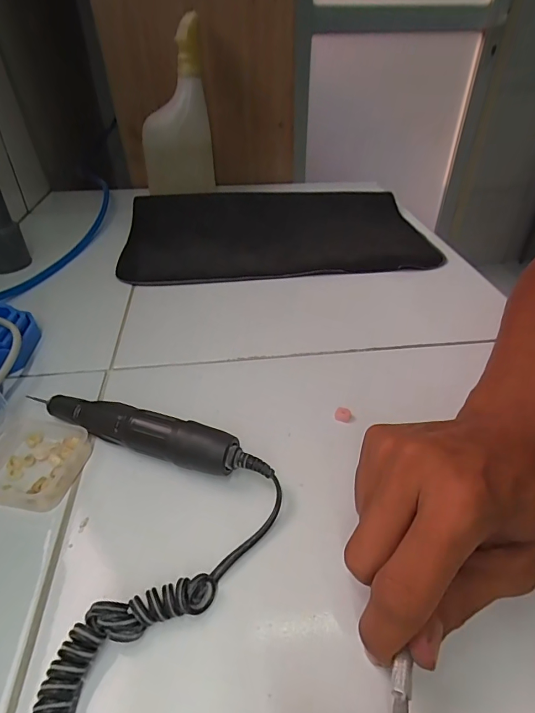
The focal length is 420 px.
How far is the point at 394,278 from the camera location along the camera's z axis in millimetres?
491

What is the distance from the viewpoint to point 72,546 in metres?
0.232

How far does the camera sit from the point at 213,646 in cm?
19.5

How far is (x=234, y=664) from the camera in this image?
0.190 m

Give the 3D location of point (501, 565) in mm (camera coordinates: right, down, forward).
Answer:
(104, 93, 185)

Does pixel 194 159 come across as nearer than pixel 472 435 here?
No

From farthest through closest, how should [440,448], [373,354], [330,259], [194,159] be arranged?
[194,159], [330,259], [373,354], [440,448]

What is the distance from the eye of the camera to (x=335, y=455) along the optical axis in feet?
0.917

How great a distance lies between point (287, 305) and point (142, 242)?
0.194 meters

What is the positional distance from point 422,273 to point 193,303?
27.2cm

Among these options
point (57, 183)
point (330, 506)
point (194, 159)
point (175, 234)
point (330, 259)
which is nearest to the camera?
point (330, 506)

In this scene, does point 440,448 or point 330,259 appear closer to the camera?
point 440,448

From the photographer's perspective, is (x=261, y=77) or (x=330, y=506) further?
(x=261, y=77)

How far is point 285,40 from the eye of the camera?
0.562 metres

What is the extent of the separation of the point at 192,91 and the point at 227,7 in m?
0.123

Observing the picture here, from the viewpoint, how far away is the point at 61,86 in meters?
0.596

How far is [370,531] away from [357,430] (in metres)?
0.111

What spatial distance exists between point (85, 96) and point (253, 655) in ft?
2.351

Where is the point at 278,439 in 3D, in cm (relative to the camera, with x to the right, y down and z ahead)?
(0.8, 5.9, 29.6)

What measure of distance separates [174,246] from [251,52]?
31.1 centimetres

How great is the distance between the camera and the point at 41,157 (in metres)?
0.658

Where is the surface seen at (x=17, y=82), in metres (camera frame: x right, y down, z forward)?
(-0.348, -0.383, 0.580)

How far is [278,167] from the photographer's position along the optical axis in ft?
2.430
